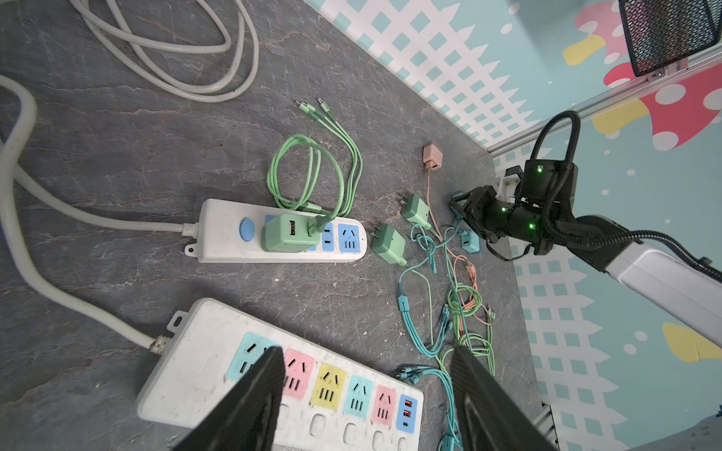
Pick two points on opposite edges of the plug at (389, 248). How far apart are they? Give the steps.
Actual size ~ 4.4 cm
Opposite edges: (382, 257), (400, 235)
Size in the image = sqrt((400 - 382)**2 + (257 - 235)**2) = 28 px
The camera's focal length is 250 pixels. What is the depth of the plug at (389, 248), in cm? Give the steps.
Distance from the camera = focal length * actual size / size in the image = 250 * 4.4 / 28 = 39.3 cm
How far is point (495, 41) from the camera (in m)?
0.55
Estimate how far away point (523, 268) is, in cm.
78.2
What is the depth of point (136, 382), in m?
0.19
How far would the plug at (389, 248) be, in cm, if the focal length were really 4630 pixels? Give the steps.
Distance from the camera = focal length * actual size / size in the image = 4630 * 4.4 / 28 = 727.6 cm
